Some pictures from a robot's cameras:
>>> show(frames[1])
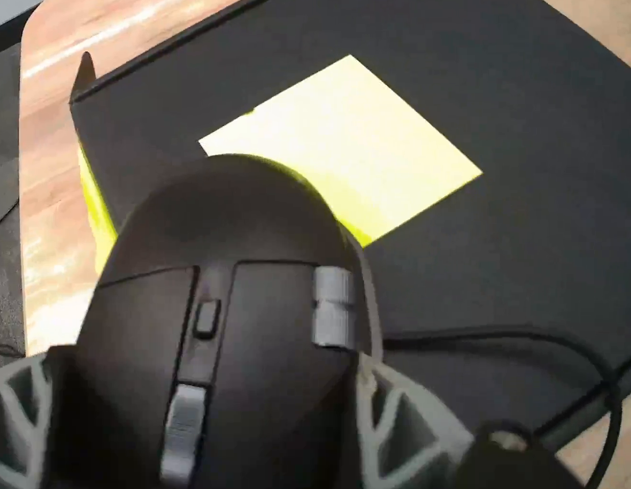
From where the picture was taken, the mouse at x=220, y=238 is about 4.0 inches away.
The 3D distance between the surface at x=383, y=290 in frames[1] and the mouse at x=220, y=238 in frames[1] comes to 2.8 inches.
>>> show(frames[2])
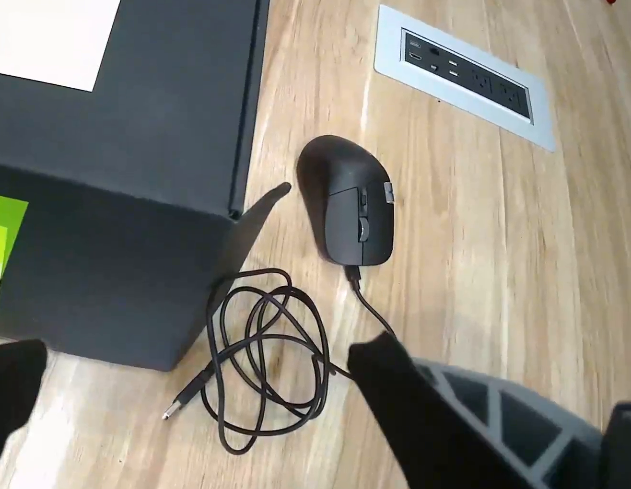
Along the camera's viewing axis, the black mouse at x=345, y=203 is 15.0 inches out.
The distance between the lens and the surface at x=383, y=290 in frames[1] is 6.1 inches.
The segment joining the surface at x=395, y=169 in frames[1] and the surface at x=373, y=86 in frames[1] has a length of 1.6 inches.
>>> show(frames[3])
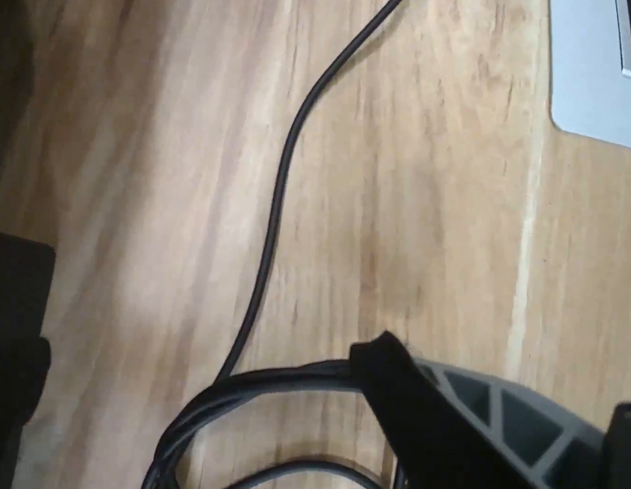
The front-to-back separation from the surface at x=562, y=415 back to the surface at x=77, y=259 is 2.7 inches.
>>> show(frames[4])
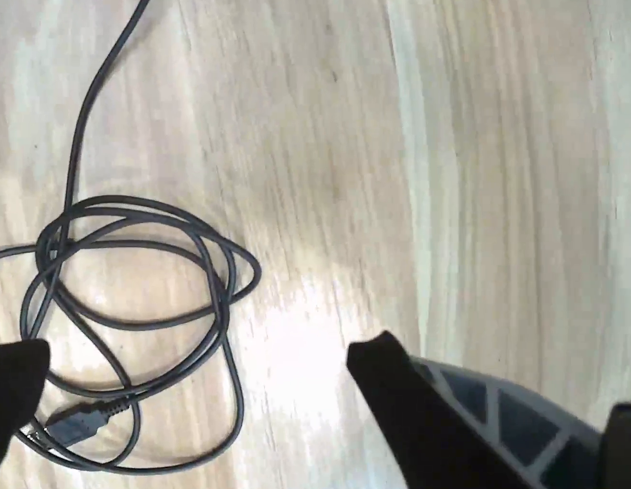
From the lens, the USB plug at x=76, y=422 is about 7.7 inches away.
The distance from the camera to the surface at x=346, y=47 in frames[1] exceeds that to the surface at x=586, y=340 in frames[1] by 2.3 inches.
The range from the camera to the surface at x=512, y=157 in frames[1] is 6.9 inches.
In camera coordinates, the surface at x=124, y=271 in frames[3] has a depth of 5.9 inches.
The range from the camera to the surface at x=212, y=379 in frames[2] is 12.6 inches.
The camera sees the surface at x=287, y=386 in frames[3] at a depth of 5.7 inches.
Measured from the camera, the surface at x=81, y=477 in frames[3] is 5.6 inches away.
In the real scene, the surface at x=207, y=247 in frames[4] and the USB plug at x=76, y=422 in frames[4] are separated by 4.0 inches, point to point.
